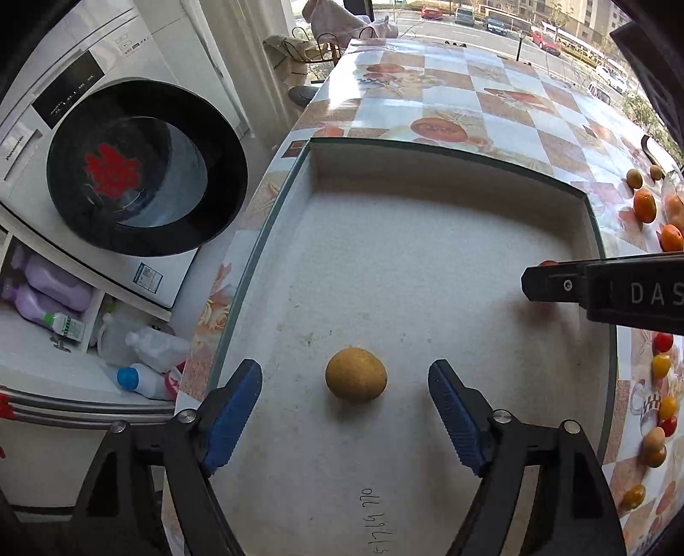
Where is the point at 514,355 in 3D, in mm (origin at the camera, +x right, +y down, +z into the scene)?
(96, 36, 124)

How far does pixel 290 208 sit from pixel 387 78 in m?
0.252

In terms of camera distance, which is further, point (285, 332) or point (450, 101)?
point (450, 101)

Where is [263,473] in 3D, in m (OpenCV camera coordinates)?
(-0.046, 0.104, 0.120)

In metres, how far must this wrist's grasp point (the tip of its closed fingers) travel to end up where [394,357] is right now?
0.027

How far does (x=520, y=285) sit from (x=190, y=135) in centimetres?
50.3

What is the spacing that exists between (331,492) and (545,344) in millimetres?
149

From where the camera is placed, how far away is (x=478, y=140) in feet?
0.627

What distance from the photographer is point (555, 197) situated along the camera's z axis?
0.454 ft

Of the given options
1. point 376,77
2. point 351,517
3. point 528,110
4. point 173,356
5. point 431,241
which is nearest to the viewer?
point 351,517

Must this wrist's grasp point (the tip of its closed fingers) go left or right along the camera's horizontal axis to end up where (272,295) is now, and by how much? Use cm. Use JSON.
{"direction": "left", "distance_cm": 4.2}

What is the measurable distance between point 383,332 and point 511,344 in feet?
0.248

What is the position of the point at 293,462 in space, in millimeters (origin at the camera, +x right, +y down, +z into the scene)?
(-28, 94, 121)

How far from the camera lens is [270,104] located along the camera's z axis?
809mm

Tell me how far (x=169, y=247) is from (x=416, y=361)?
0.705 m

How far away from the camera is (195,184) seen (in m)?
0.506

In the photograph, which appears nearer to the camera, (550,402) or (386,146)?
(550,402)

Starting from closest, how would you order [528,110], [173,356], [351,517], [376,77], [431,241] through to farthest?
1. [351,517]
2. [431,241]
3. [528,110]
4. [376,77]
5. [173,356]

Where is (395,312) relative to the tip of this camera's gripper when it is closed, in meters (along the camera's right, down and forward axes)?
(0.028, -0.023, 0.014)

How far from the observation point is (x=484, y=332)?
13.2 centimetres

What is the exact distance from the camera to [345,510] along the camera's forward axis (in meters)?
0.107

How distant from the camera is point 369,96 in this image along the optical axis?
0.235m

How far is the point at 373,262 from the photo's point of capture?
0.157 m

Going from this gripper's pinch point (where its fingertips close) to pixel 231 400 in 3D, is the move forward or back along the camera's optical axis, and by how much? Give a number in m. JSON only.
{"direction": "back", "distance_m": 0.049}

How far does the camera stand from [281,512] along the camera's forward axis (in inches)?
4.31

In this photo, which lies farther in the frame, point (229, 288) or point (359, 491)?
point (229, 288)

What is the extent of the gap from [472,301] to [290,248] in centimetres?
11.7
